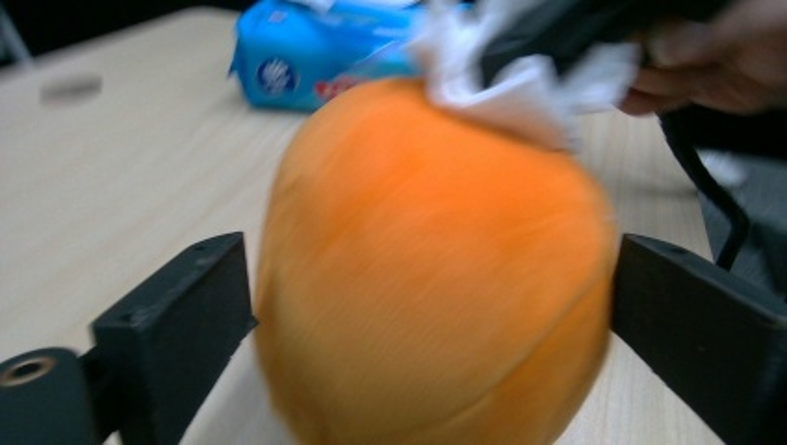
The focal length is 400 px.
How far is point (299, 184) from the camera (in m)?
0.101
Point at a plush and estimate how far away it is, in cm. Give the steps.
Pixel: (438, 258)
Opposite edges: (263, 255), (609, 277)
Size in pixels = sqrt((609 - 263)**2 + (277 - 255)**2) = 347 px
True size ~ 7.7 cm
Distance = focal length * true size / size in pixels = 400 * 7.7 / 347 = 8.9 cm
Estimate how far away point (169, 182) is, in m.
0.267
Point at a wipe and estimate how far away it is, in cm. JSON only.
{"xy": [531, 104], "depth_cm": 10.0}
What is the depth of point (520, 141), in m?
0.105
